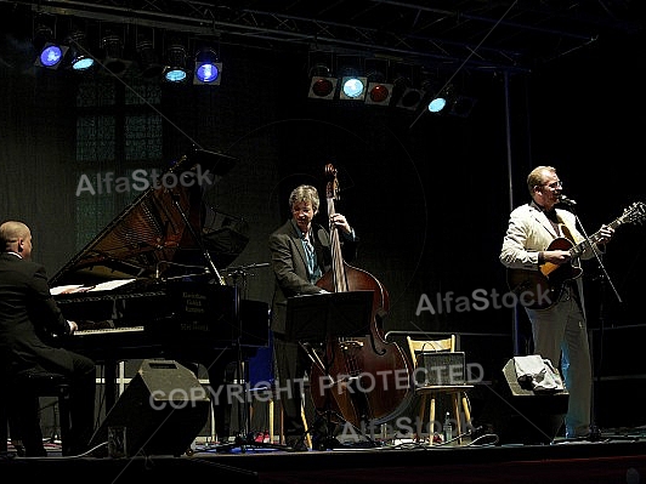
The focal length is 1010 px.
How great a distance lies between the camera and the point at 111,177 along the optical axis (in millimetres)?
9167

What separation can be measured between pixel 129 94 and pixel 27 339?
161 inches

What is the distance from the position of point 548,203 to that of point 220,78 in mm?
3557

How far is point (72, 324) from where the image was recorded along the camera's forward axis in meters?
6.08

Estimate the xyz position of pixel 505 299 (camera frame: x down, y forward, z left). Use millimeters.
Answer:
(599, 10646, -1917)

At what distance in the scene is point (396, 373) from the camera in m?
5.95

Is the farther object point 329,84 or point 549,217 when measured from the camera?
point 329,84

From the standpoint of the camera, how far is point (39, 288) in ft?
19.0

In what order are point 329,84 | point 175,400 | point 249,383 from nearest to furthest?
1. point 175,400
2. point 249,383
3. point 329,84

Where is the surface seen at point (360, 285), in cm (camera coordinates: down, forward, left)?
(27, 621, -23)

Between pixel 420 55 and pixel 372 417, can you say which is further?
pixel 420 55

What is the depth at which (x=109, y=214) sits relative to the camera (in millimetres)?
9144

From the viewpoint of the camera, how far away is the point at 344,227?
6.36 metres

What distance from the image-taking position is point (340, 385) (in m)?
5.97

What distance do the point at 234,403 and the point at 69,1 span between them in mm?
3723

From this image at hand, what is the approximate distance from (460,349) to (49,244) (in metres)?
4.22

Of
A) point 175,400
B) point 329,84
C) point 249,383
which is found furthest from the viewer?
point 329,84

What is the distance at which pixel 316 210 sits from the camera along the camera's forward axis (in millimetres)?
6660

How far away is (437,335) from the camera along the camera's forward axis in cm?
1023

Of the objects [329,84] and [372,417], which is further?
[329,84]

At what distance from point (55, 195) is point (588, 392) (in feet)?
16.3

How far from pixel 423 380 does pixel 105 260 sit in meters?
2.86

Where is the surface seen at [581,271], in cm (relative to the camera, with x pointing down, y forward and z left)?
(19, 645, -164)
